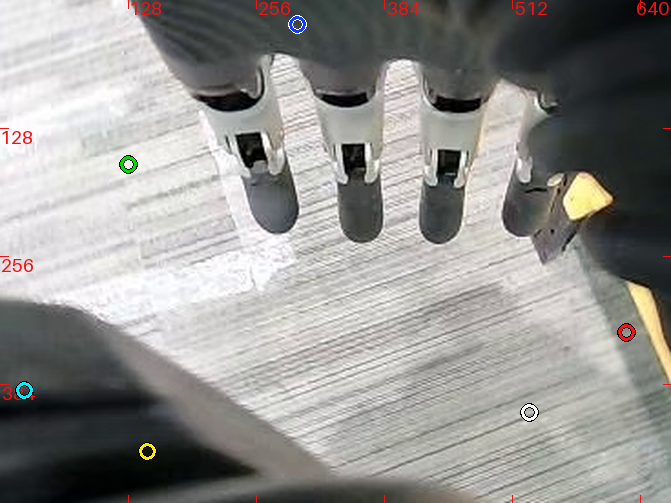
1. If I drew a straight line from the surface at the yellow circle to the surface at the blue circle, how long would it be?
About 6.6 cm
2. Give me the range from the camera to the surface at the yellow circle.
About 7.0 cm
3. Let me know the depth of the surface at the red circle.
About 60.5 cm
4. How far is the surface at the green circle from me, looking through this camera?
About 77.5 cm
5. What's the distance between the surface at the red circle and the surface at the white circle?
About 15.4 cm
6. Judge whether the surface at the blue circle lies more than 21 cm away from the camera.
No
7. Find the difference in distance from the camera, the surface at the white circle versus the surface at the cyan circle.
About 50.7 cm
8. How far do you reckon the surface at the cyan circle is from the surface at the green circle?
About 74.4 cm
